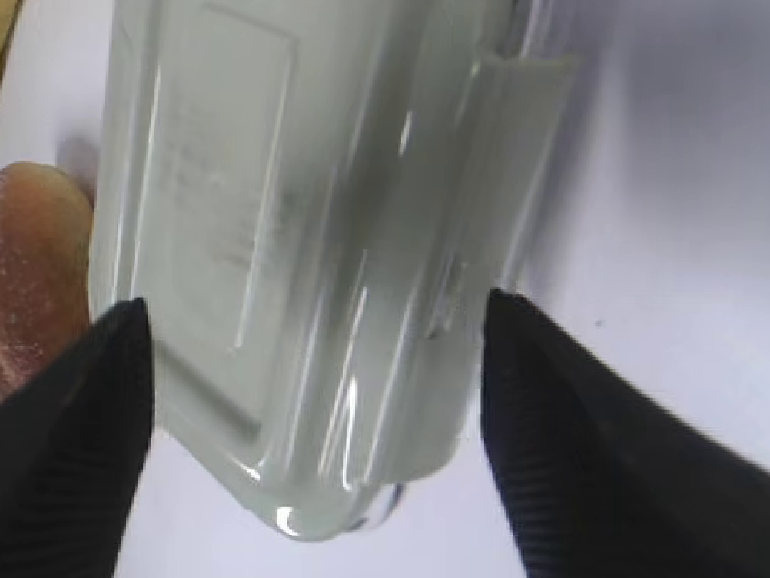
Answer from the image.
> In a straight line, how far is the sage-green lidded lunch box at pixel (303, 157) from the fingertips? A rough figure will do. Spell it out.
four centimetres
